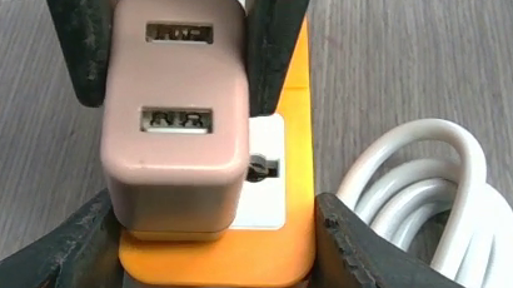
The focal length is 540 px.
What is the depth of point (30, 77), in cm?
20.3
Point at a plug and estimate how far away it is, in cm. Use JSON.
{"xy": [174, 154], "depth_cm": 9.0}
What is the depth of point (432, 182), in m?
0.172
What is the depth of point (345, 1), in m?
0.226
